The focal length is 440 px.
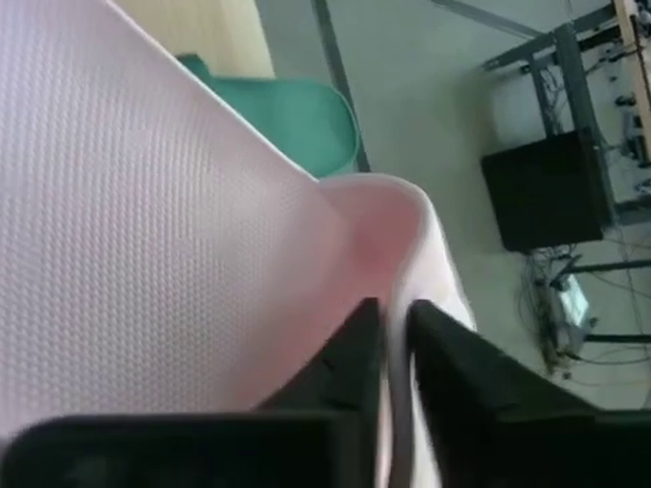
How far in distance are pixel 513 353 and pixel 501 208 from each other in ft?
2.763

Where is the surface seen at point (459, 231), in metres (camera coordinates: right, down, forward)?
(0.706, -0.068, 2.273)

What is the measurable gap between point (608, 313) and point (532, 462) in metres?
3.877

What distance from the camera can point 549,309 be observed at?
9.105 feet

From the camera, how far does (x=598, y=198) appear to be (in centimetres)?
213.1

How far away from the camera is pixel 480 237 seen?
240.2 cm

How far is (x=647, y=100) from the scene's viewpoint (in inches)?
85.57

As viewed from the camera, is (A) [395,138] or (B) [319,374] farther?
(A) [395,138]

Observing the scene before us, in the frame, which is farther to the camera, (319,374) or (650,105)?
(650,105)

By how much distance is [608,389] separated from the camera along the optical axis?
117.60 inches

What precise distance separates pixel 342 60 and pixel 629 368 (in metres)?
3.270

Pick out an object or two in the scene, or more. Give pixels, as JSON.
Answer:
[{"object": "pink slide", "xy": [393, 305]}]

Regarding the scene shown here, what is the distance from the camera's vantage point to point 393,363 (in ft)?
0.316

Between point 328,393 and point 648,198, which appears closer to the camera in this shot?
point 328,393

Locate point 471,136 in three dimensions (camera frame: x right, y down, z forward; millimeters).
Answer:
(849, -628, 2494)

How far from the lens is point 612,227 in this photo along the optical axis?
2.204 metres

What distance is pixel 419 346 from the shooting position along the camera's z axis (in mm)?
91

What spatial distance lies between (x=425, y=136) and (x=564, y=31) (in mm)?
1140
